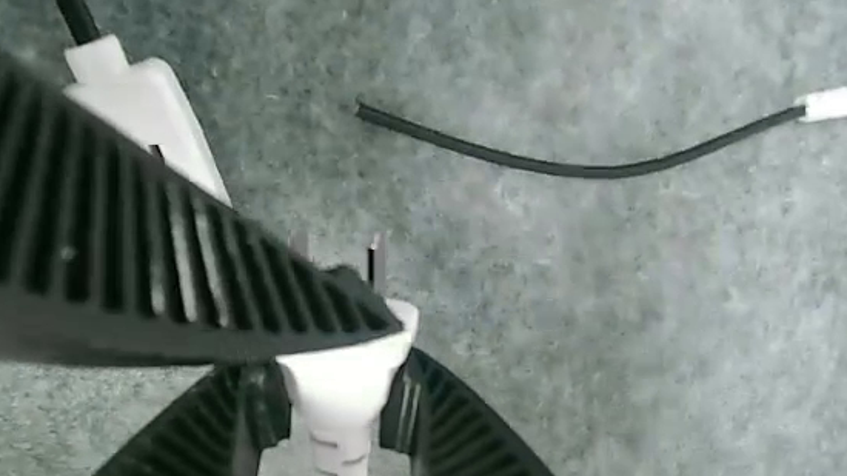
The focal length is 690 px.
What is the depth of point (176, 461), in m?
0.095
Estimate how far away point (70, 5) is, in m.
0.159
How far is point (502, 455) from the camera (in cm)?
9.9
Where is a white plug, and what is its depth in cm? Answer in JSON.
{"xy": [339, 387], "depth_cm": 11.4}
